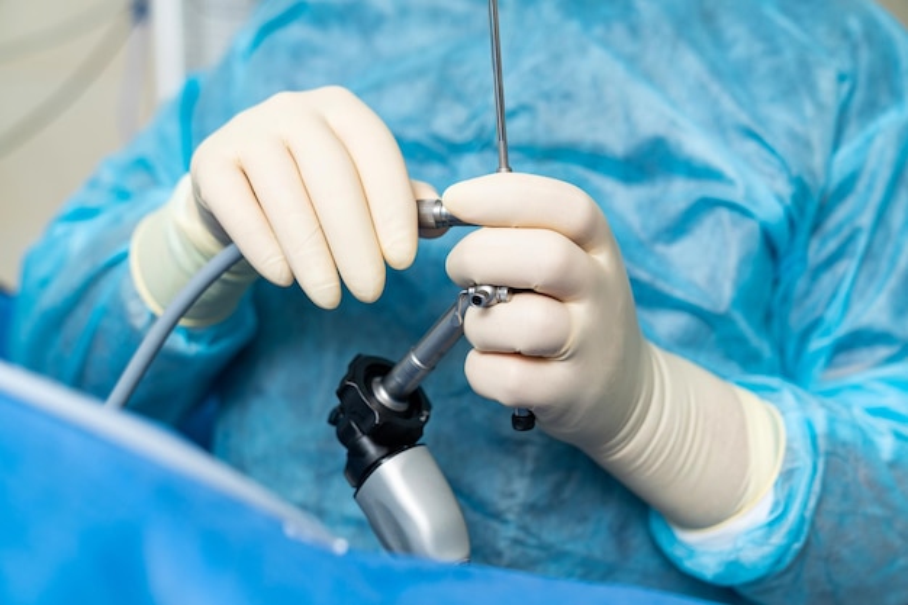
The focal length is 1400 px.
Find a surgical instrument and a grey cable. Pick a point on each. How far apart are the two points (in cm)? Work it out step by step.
Surgical instrument: pixel (395, 437), depth: about 50.2 cm
Grey cable: pixel (168, 325), depth: about 52.0 cm
Gap across the image: about 9.4 cm
Depth gap = 52.0 - 50.2 = 1.8 cm
Distance = sqrt(gap across the image^2 + depth gap^2) = sqrt(9.4^2 + 1.8^2) = 9.6 cm
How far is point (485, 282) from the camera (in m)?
0.495
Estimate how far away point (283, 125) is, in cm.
54.1
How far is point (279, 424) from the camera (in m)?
0.618
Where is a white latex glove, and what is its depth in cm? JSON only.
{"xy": [602, 356], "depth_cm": 51.6}
